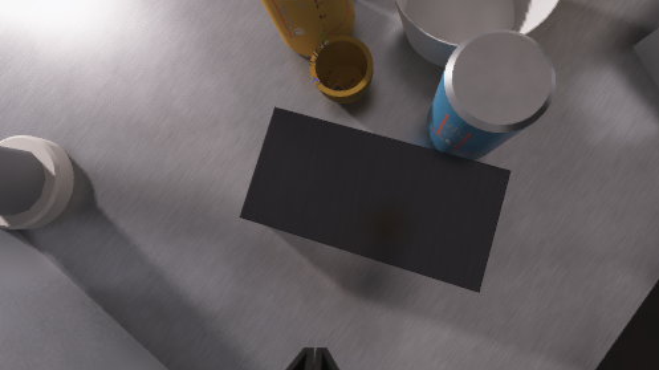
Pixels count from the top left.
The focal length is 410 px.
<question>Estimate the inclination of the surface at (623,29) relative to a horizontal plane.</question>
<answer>0°</answer>
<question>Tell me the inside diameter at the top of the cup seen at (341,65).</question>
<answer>0.044 meters</answer>
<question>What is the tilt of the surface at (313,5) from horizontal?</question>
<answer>90°</answer>
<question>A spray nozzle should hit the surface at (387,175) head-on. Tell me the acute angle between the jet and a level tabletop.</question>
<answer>90°</answer>
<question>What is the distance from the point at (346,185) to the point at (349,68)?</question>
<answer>0.122 meters</answer>
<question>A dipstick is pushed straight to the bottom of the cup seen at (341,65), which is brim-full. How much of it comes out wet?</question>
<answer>0.039 meters</answer>
